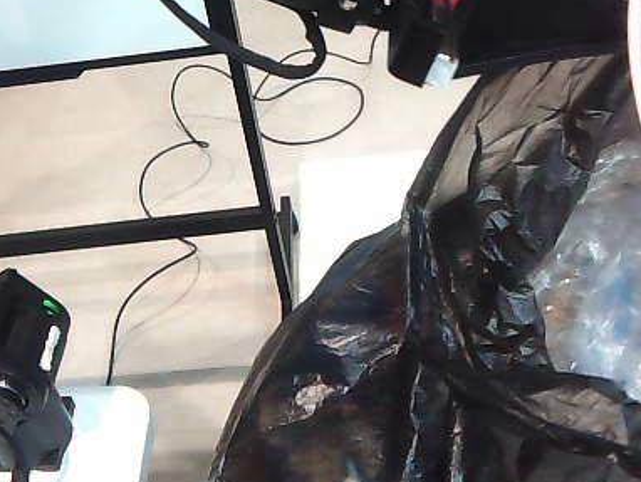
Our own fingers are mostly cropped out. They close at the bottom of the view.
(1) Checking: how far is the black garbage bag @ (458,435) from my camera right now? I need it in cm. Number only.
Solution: 31.6
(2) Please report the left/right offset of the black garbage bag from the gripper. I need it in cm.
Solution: right by 10.4
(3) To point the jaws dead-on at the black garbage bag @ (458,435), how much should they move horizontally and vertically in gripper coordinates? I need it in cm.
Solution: right by 10.4 / down by 17.7
